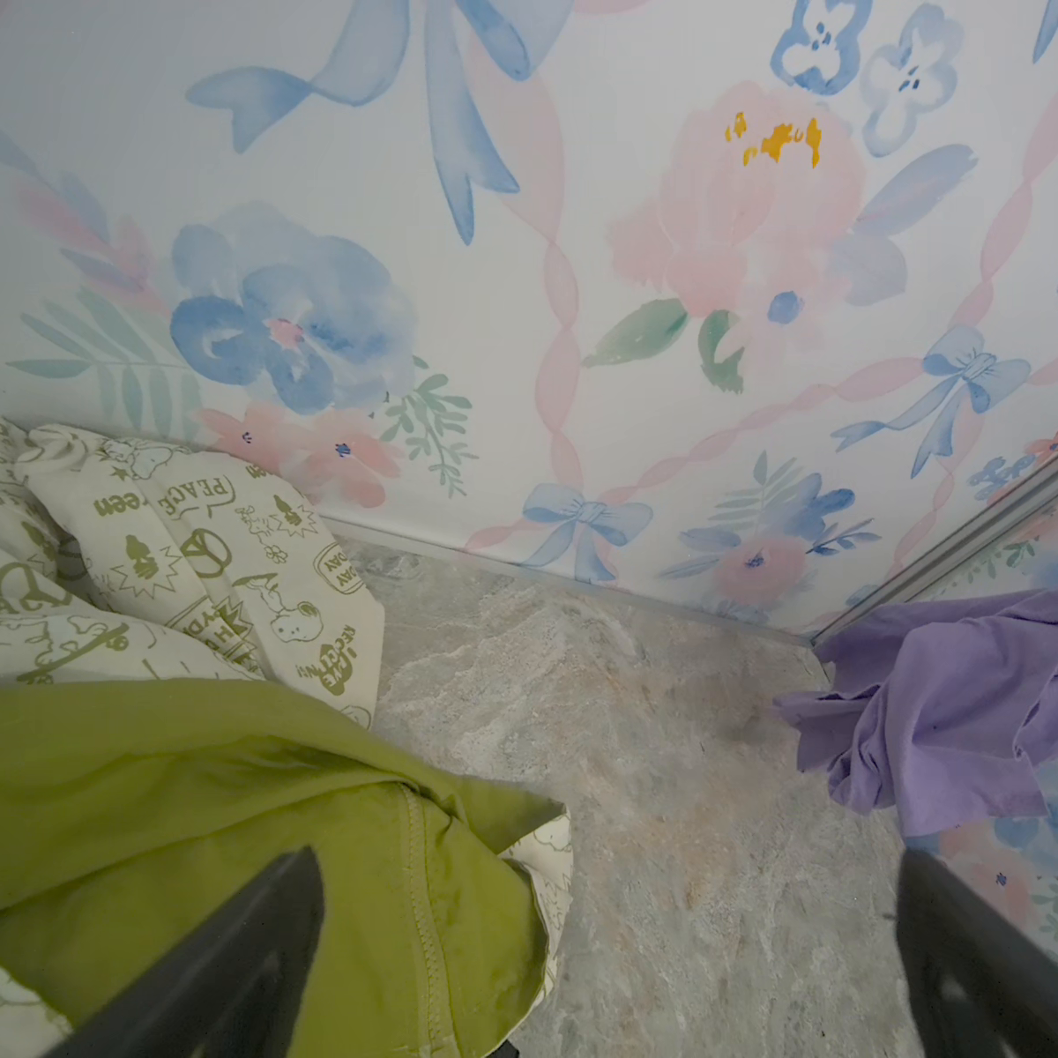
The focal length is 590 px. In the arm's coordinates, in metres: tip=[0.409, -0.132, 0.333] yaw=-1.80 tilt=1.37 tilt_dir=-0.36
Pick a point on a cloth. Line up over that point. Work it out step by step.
Cloth: pixel (55, 821)
Going straight down, the gripper lands: below the image
Offset right in the image: about -0.103 m
Offset up in the image: about 0.065 m
Image right, in the arm's axes = (cos(yaw), sin(yaw)) = (cos(-1.80), sin(-1.80)) = (-0.227, -0.974)
Image up, in the arm's axes = (-sin(yaw), cos(yaw)) = (0.974, -0.227)
Move = offset right * image right + offset up * image up = -0.103 * (-0.227, -0.974) + 0.065 * (0.974, -0.227) = (0.087, 0.086) m
Target = tip + move = (0.409, -0.132) + (0.087, 0.086) = (0.496, -0.046) m
Distance to move = sqrt(0.087^2 + 0.086^2) = 0.122 m
Lined up already (within 0.02 m)? 0.122 >= 0.02, so no
